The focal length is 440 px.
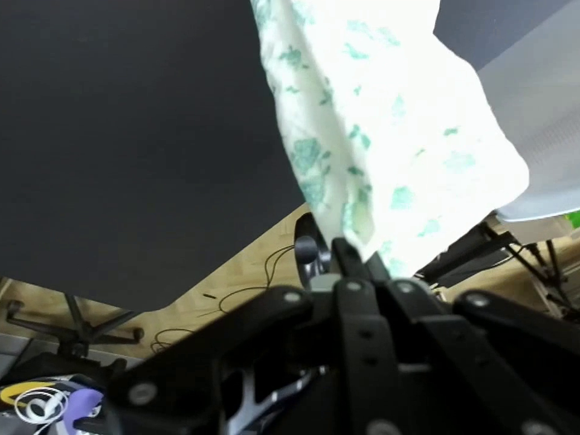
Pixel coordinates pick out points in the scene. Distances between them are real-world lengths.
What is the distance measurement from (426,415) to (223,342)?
0.147 feet

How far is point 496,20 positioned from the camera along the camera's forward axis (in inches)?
19.37

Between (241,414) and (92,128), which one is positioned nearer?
(241,414)

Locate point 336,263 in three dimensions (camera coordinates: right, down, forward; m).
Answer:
(0.016, 0.016, 0.154)

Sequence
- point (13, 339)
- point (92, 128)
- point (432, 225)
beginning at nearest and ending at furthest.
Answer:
point (432, 225), point (92, 128), point (13, 339)

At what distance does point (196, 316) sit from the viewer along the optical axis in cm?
228.4

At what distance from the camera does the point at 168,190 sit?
1.942 ft

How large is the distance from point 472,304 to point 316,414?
5.9cm

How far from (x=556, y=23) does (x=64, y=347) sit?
2.25m

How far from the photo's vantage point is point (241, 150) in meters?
0.56

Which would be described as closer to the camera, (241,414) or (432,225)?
(241,414)

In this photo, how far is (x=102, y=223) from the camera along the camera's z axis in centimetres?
61.7

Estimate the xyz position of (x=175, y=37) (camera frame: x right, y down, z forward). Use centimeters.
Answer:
(-11.3, -17.8, 43.6)

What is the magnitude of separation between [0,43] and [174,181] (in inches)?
9.47

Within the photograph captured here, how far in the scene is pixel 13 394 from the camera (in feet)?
5.87

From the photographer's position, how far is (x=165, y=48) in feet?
1.45

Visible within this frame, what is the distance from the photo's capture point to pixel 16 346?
6.897 ft

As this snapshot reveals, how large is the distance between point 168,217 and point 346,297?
54.3 cm

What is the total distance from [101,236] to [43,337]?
1870 millimetres

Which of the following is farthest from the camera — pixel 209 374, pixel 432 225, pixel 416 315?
pixel 432 225

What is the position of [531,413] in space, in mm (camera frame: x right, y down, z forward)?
(40, 32, 74)

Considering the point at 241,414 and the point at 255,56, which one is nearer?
the point at 241,414

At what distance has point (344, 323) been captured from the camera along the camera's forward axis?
0.10m
